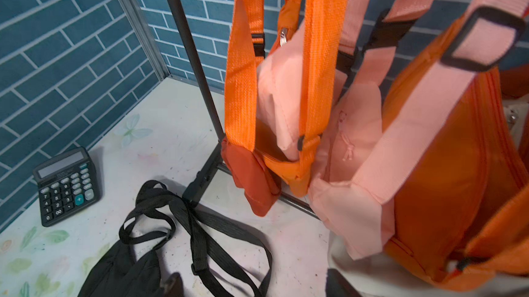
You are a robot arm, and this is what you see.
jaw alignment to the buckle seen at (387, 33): right: 6 inches, up: 4 inches
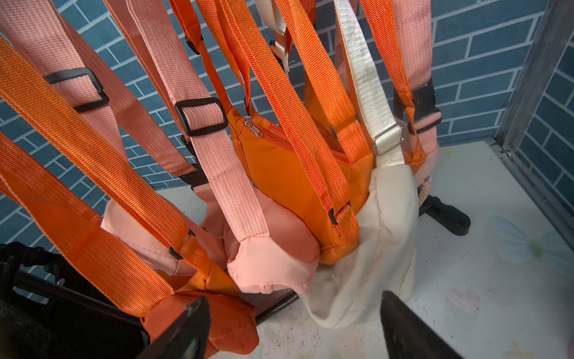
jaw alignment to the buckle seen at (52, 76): left: 7 inches, up: 3 inches
